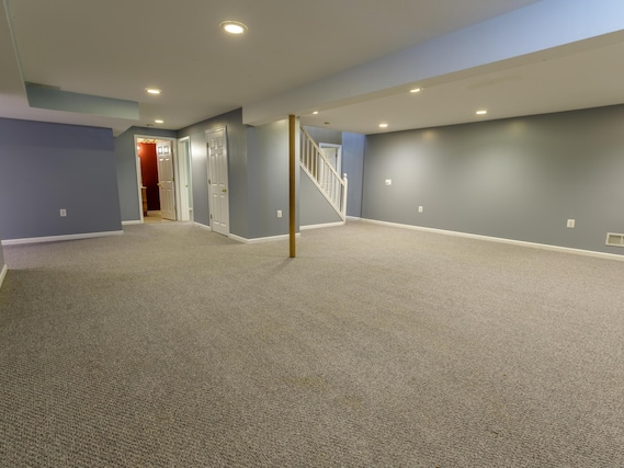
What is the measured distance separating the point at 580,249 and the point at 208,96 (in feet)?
20.0

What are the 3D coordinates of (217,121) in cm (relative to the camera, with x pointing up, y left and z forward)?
(211, 176, 598)

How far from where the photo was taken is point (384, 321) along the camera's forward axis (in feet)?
8.58

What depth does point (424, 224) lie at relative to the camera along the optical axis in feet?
23.0

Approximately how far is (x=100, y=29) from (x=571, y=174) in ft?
20.5

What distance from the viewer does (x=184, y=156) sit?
25.7 feet

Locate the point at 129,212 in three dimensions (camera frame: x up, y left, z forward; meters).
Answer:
(0.51, 4.23, 7.45)

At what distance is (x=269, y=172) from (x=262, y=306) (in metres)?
3.21

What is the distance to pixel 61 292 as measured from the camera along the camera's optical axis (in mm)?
3185

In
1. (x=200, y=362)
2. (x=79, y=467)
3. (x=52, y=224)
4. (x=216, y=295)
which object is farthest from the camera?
(x=52, y=224)

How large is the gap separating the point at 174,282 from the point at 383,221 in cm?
546

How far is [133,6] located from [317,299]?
2.65 m

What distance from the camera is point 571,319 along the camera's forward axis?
271 cm

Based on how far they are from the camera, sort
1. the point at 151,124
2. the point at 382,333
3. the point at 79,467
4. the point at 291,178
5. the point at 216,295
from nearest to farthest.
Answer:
1. the point at 79,467
2. the point at 382,333
3. the point at 216,295
4. the point at 291,178
5. the point at 151,124

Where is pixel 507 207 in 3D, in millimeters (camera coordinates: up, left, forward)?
(476, -3524, 5747)

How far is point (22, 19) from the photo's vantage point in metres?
2.28

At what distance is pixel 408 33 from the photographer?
97.9 inches

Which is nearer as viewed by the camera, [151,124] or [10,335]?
[10,335]

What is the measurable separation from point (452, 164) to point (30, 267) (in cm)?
702

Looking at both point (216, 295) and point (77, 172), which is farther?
point (77, 172)

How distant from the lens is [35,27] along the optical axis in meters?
2.42

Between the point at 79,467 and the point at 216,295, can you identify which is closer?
the point at 79,467

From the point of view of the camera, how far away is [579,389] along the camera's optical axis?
1.81 m
